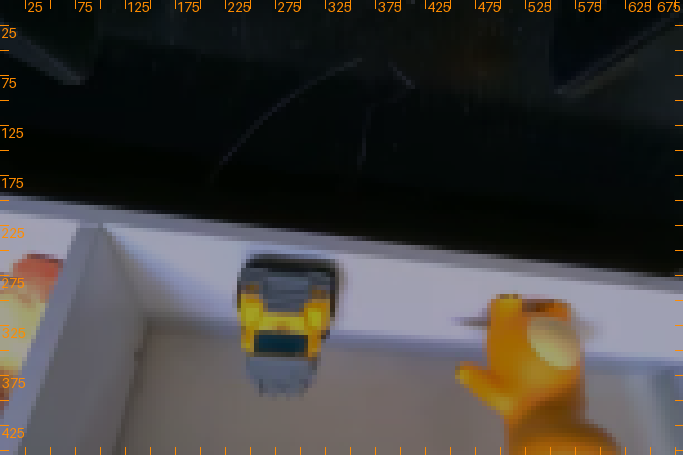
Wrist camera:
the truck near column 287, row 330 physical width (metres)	0.05
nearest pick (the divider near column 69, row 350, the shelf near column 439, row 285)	divider
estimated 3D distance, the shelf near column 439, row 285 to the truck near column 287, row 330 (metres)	0.12
